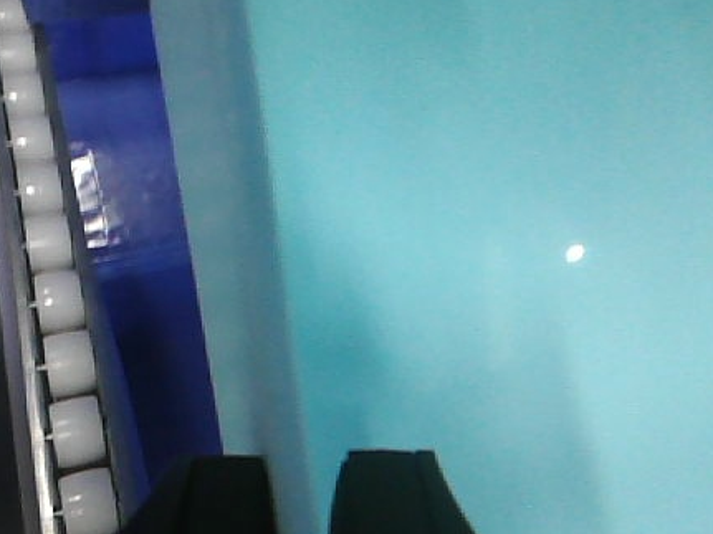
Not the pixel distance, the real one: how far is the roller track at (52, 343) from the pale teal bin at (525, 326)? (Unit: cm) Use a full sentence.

Going straight from the roller track at (52, 343) to the pale teal bin at (525, 326) covers 27.5 centimeters.

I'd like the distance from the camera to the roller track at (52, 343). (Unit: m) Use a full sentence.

The camera is separated from the roller track at (52, 343) by 0.408 meters.

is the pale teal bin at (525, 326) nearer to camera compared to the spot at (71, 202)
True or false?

True.

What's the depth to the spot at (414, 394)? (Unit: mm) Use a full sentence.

The spot at (414, 394) has a depth from the camera of 216 millimeters.

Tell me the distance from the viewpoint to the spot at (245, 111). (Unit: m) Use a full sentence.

From the viewpoint of this photo, the spot at (245, 111) is 0.120 meters away.

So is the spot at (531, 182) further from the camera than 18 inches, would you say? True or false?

False.

